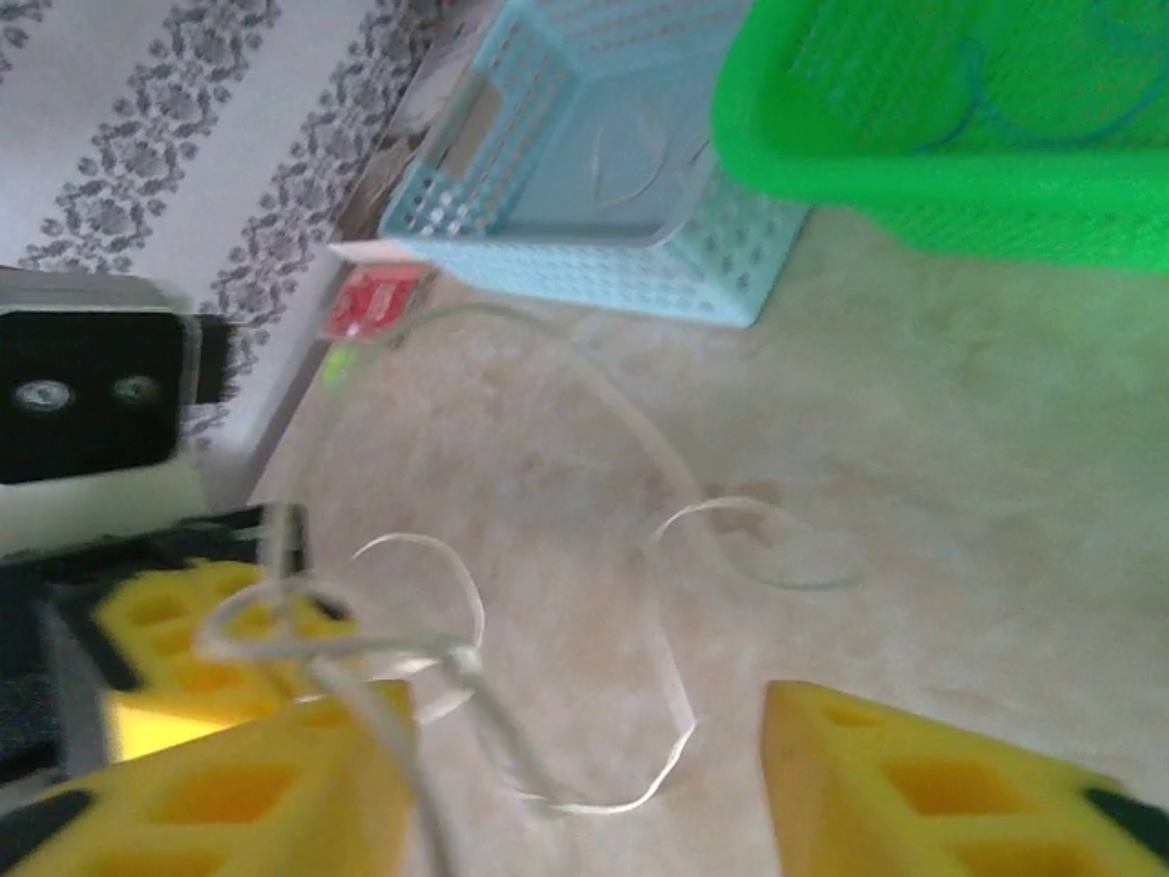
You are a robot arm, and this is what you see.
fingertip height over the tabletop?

The drop is 18.2 centimeters.

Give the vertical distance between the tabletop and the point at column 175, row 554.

It's 19.9 centimeters up.

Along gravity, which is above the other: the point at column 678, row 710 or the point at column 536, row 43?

It's the point at column 536, row 43.

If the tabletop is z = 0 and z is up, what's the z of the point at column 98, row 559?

It's 21.2 centimeters up.

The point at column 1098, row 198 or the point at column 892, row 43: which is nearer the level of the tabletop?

It's the point at column 892, row 43.

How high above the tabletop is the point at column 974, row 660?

Its height is 0.0 centimeters.

